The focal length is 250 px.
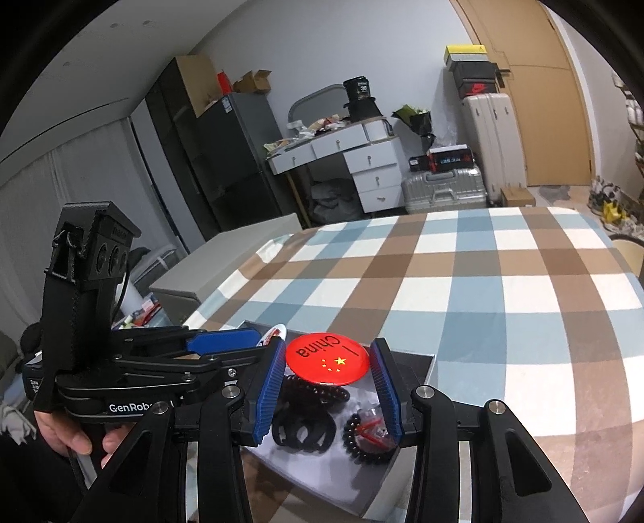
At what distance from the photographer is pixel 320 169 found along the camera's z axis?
2.046 metres

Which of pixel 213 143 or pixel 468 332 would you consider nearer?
pixel 468 332

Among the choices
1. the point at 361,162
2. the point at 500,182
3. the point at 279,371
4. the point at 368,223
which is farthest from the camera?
the point at 361,162

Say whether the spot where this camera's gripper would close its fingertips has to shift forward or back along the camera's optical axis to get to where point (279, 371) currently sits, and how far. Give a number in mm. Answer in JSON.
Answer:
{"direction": "back", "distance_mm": 27}

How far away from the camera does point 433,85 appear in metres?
1.299

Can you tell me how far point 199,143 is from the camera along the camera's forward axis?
1905 mm

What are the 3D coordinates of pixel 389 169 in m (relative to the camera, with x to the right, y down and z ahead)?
(0.391, -0.713, 1.462)

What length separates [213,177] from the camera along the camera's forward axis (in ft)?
6.834

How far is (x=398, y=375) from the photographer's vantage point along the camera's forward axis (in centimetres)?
8.6

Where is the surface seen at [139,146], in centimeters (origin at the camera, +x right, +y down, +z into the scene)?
(-240.9, -169.9, 211.5)

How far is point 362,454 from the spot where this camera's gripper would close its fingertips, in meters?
0.086

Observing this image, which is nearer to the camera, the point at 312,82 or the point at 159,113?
the point at 312,82

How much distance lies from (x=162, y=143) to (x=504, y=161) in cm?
320.7

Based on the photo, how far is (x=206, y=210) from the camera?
2.397 meters

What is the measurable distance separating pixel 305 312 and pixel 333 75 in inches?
82.15

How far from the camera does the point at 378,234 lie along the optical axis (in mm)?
455

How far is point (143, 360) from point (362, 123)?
5.360 ft

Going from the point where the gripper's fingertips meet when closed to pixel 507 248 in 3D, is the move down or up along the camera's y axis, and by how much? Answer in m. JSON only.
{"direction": "up", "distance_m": 0.079}

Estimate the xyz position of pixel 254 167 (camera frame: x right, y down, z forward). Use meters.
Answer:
(-0.596, -0.903, 1.784)

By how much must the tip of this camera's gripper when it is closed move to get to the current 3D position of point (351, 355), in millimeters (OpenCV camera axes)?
(10, 2, -7)

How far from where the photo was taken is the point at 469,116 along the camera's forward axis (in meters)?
1.071

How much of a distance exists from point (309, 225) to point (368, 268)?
71.29 inches

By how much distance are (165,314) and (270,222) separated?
534 millimetres

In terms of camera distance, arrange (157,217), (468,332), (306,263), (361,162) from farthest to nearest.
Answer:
(157,217), (361,162), (306,263), (468,332)

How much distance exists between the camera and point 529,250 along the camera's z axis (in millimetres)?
251

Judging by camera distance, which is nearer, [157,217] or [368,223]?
[368,223]

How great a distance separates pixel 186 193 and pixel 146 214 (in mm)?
815
